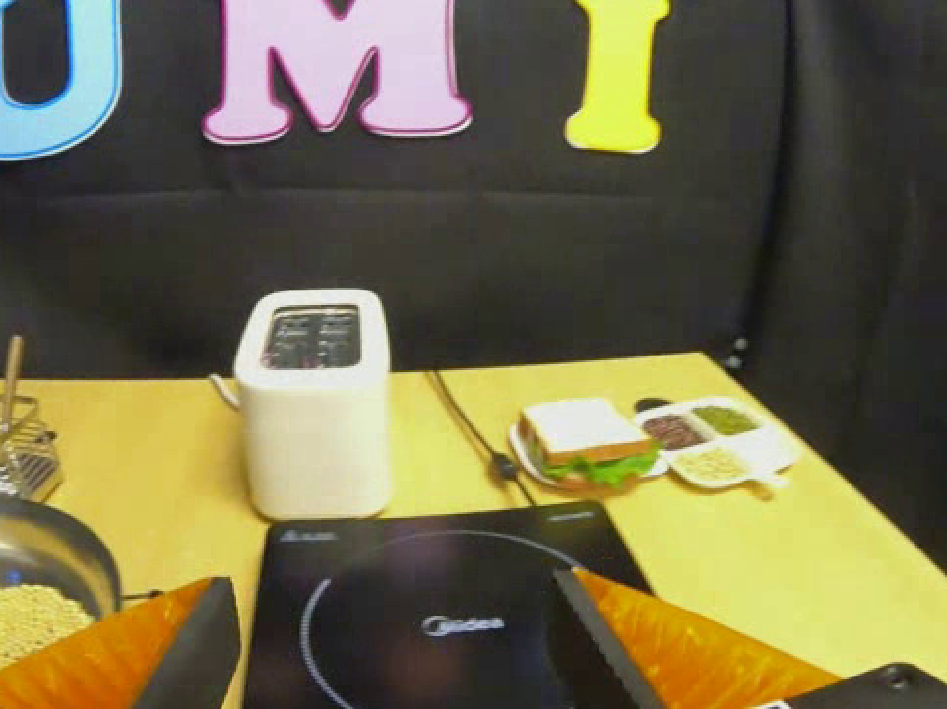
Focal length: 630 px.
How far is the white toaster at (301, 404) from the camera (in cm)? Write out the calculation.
Actual size: about 12.1 cm
Edge pixels: (238, 408), (389, 400)
Size in pixels = sqrt((389 - 238)^2 + (408 - 400)^2) = 151 px
Depth = focal length * actual size / size in pixels = 630 * 12.1 / 151 = 50.5 cm
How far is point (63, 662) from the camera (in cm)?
9.3
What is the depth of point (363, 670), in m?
0.319
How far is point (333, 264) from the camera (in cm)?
90.3
